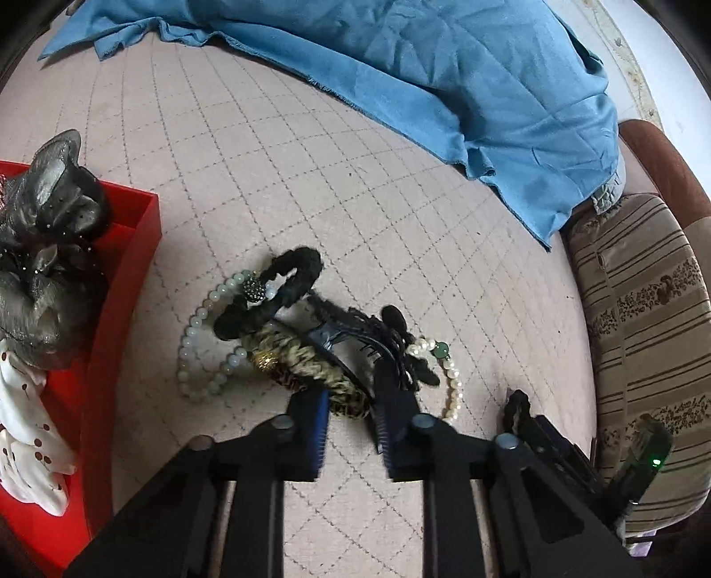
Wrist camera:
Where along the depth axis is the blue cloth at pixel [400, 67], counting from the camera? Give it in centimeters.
It's about 25.2 centimeters away.
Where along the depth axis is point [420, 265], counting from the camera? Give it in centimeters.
It's about 21.6 centimeters away.
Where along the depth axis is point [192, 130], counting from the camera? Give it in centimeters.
It's about 15.1 centimeters away.
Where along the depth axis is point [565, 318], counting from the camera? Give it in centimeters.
It's about 36.1 centimeters away.
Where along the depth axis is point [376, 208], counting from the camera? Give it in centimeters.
It's about 21.2 centimeters away.
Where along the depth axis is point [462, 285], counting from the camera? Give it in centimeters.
It's about 23.6 centimeters away.
